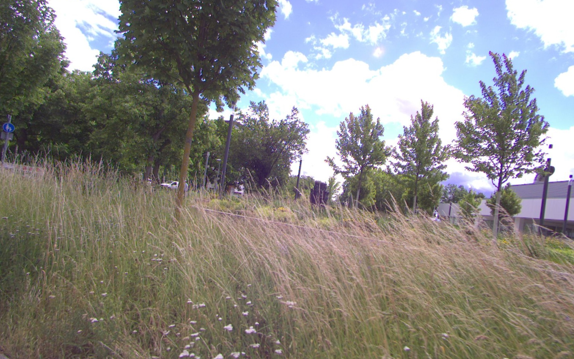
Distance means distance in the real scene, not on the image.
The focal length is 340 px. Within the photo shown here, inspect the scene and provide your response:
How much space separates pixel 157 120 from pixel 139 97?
6.19ft

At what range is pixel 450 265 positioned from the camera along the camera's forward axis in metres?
3.37

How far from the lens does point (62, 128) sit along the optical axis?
27.6m

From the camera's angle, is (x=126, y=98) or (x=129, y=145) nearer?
(x=126, y=98)

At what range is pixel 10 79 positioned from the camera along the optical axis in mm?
10282

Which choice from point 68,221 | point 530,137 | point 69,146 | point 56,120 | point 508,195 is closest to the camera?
point 68,221

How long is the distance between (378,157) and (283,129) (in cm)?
1684

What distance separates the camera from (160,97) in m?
20.9

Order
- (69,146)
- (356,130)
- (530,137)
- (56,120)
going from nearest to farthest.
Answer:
(530,137)
(356,130)
(56,120)
(69,146)

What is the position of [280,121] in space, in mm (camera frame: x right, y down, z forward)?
(-642, -6165, 37537)

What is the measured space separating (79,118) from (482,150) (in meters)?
28.2

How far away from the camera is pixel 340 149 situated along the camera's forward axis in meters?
18.8

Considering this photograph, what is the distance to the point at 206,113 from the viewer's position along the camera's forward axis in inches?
940

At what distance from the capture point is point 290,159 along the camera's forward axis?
3460 cm

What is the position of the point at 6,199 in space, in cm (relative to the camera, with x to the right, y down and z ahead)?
(-428, 30, 535)

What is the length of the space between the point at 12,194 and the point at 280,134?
2736 centimetres

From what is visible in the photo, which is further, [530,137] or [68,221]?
[530,137]

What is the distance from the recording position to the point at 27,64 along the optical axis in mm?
10660

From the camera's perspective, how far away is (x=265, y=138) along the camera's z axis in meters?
34.2

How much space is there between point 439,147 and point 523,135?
6.09 metres

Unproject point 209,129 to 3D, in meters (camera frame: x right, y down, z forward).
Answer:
(-5.85, -3.67, 26.23)

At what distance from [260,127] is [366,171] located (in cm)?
1801

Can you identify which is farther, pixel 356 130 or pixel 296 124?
pixel 296 124
